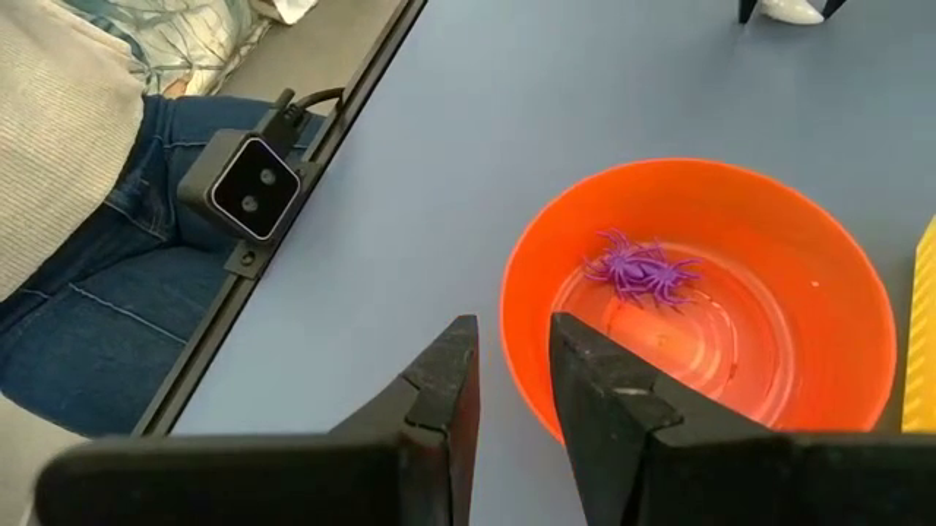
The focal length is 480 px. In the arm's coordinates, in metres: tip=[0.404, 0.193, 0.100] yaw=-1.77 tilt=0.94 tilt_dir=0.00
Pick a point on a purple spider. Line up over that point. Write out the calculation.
Purple spider: at (641, 269)
Going straight down, the gripper lands at: (540, 404)
Offset right in the image ≈ 0.044 m
Offset up in the image ≈ 0.062 m
Image right, in the arm's axes = (cos(yaw), sin(yaw)) = (cos(-1.77), sin(-1.77)) = (-0.198, -0.980)
Image up, in the arm's axes = (-sin(yaw), cos(yaw)) = (0.980, -0.198)
Move = offset right · image right + offset up · image up = 0.044 · (-0.198, -0.980) + 0.062 · (0.980, -0.198) = (0.052, -0.055) m
New position = tip + move = (0.404, 0.193) + (0.052, -0.055) = (0.456, 0.138) m
Length of the move = √(0.052² + (-0.055)²) = 0.076 m
Lined up before moving (within 0.02 m)? 0.076 ≥ 0.02, so no
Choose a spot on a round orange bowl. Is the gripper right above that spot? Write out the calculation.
Round orange bowl: at (819, 278)
Going straight down, the gripper lands at: (540, 404)
Offset right in the image ≈ 0.097 m
Offset up in the image ≈ 0.039 m
Image right, in the arm's axes = (cos(yaw), sin(yaw)) = (cos(-1.77), sin(-1.77)) = (-0.198, -0.980)
Image up, in the arm's axes = (-sin(yaw), cos(yaw)) = (0.980, -0.198)
Move = offset right · image right + offset up · image up = 0.097 · (-0.198, -0.980) + 0.039 · (0.980, -0.198) = (0.019, -0.103) m
New position = tip + move = (0.404, 0.193) + (0.019, -0.103) = (0.423, 0.090) m
Length of the move = √(0.019² + (-0.103)²) = 0.105 m
Lined up (within 0.02 m)? 0.105 ≥ 0.02, so no
